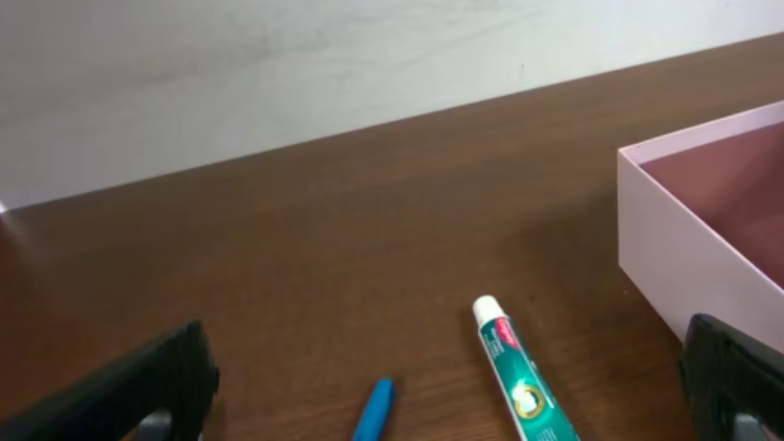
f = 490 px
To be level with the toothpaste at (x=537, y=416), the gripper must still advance 3 inches.
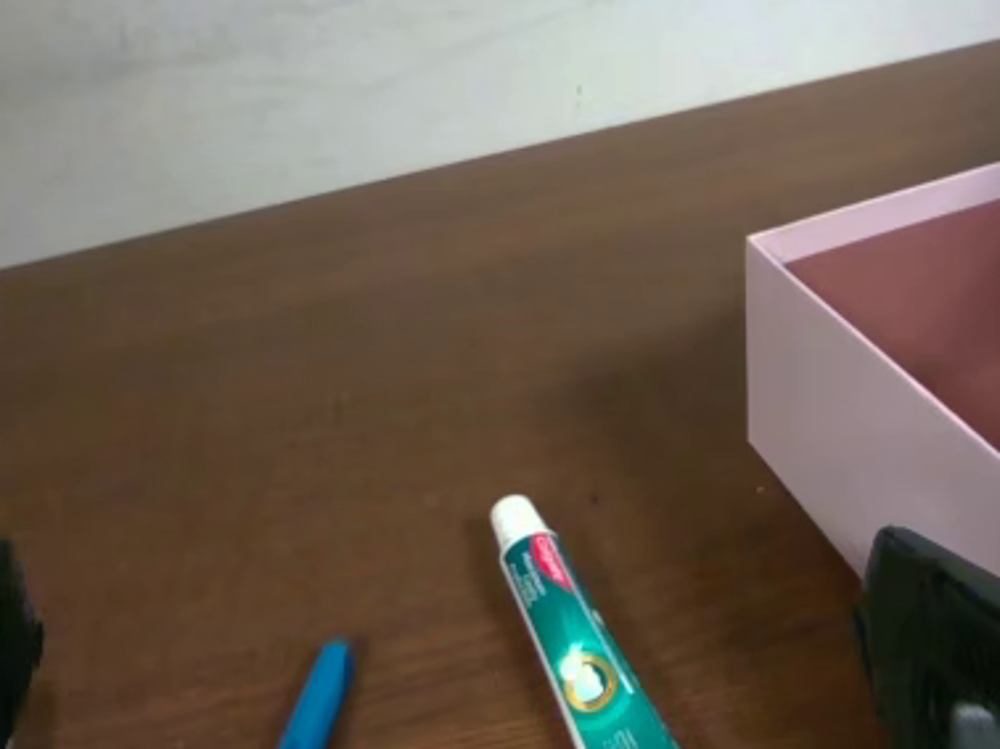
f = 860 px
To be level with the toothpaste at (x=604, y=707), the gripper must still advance 3 inches.
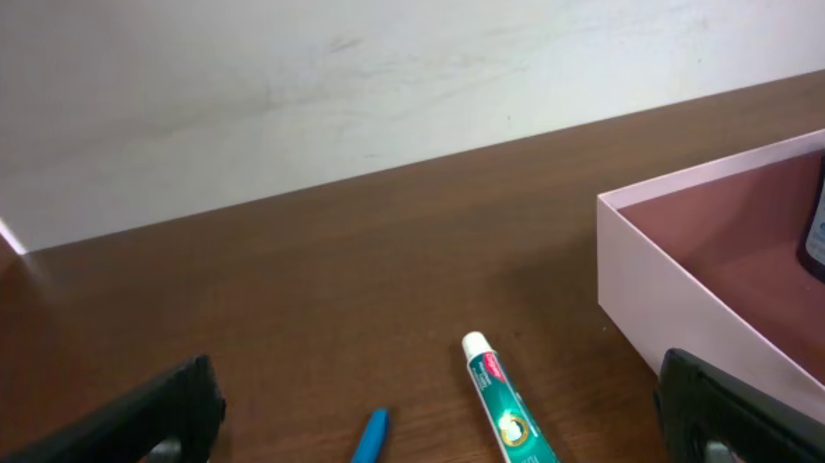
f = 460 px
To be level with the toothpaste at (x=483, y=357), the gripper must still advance 6 inches.
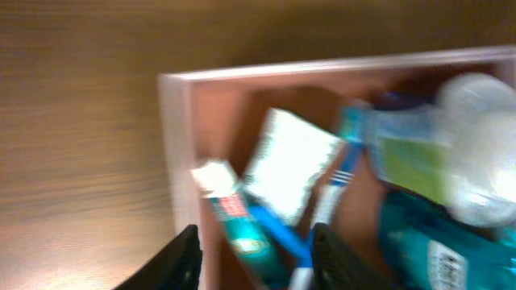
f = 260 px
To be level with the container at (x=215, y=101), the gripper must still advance 6 inches.
